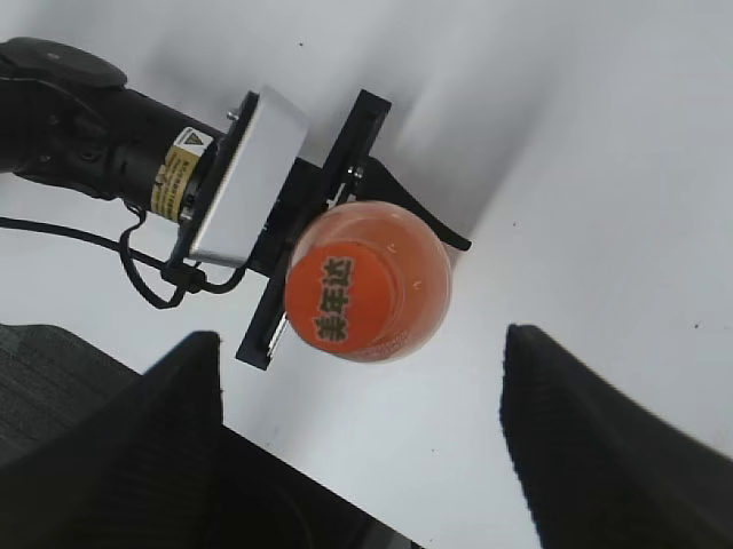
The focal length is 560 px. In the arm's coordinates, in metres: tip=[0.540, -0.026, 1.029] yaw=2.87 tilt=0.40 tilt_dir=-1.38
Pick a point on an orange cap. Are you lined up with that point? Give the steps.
Orange cap: pixel (341, 296)
Spot straight below the gripper: (382, 342)
Error right in the image ≈ -0.010 m
Error up in the image ≈ 0.012 m
Image right, in the arm's axes = (cos(yaw), sin(yaw)) = (cos(2.87), sin(2.87)) = (-0.963, 0.268)
Image up, in the arm's axes = (-sin(yaw), cos(yaw)) = (-0.268, -0.963)
Move = error right · image right + error up · image up = -0.010 · (-0.963, 0.268) + 0.012 · (-0.268, -0.963) = (0.006, -0.014) m
Target = tip + move = (0.540, -0.026) + (0.006, -0.014) = (0.546, -0.040) m
Distance to move = √(0.006² + (-0.014)²) = 0.015 m
Lined up (within 0.02 m)? 0.015 < 0.02, so yes
